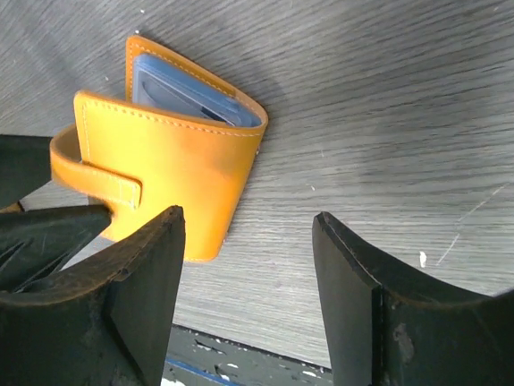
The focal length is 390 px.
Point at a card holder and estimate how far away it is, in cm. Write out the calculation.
Pixel: (147, 157)
Opposite edges: (75, 112), (241, 195)
Span in the image = sqrt((241 - 75)^2 + (195 - 112)^2) = 186 px
Real span ≈ 8.0 cm
Distance = focal length * real span / span in the image = 390 * 8.0 / 186 = 16.8 cm
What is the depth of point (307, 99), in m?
0.15
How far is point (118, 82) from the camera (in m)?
0.21
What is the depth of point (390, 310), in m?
0.07
